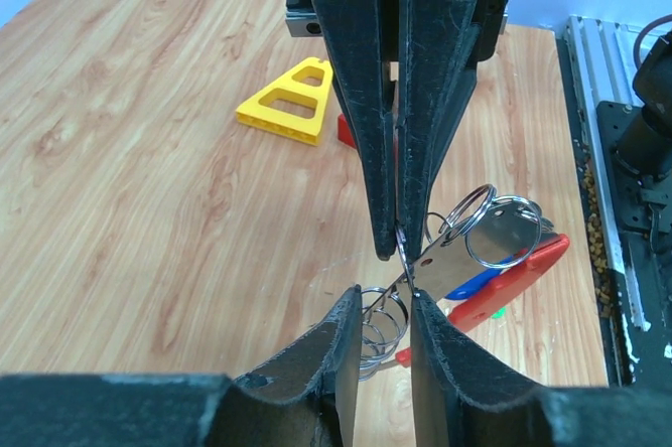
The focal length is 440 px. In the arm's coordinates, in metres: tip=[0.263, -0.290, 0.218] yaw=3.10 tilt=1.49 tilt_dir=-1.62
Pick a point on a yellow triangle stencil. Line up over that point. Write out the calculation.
Yellow triangle stencil: at (289, 90)
Where the gripper would land: (373, 428)
Error right in the picture ≈ -0.105 m
Error up in the picture ≈ 0.354 m
Picture right, in the arm's axes = (cos(yaw), sin(yaw)) = (cos(3.10), sin(3.10)) = (-0.999, 0.042)
Picture up, in the arm's axes = (-sin(yaw), cos(yaw)) = (-0.042, -0.999)
Move = error right × picture right + error up × picture up = -0.105 × (-0.999, 0.042) + 0.354 × (-0.042, -0.999) = (0.090, -0.358) m
New position = tip + move = (0.263, -0.290) + (0.090, -0.358) = (0.353, -0.648) m
Distance to move = √(0.090² + (-0.358)²) = 0.369 m
Lined up already (within 0.02 m)? 0.369 ≥ 0.02, so no
